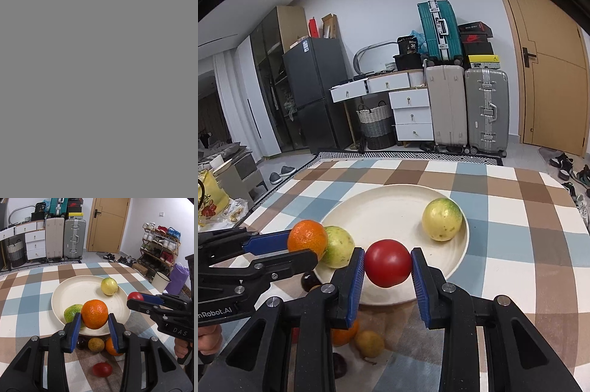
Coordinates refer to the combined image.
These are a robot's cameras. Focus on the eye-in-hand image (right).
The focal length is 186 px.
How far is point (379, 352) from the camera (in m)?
0.13
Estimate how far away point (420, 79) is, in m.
1.37
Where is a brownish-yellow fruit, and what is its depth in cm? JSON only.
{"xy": [370, 344], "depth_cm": 13.1}
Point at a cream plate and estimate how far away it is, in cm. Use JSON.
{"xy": [396, 211], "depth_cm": 30.2}
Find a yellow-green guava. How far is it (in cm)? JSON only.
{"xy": [442, 219], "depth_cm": 20.8}
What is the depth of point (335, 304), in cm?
7.1
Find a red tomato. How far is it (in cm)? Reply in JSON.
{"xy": [388, 267], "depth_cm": 11.3}
